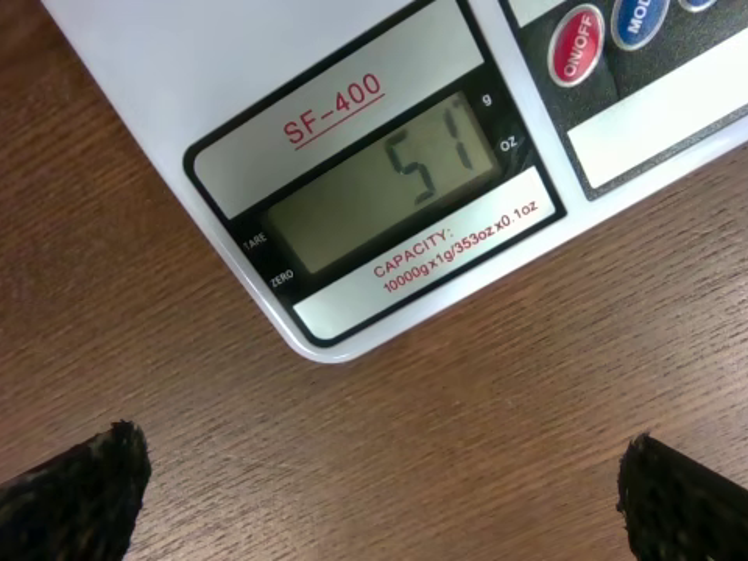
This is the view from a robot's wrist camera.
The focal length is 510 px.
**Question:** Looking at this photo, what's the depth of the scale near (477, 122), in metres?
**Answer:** around 0.109 metres

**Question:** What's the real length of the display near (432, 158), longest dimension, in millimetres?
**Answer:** around 50 millimetres

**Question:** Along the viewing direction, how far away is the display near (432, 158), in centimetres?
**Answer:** around 11.1 centimetres

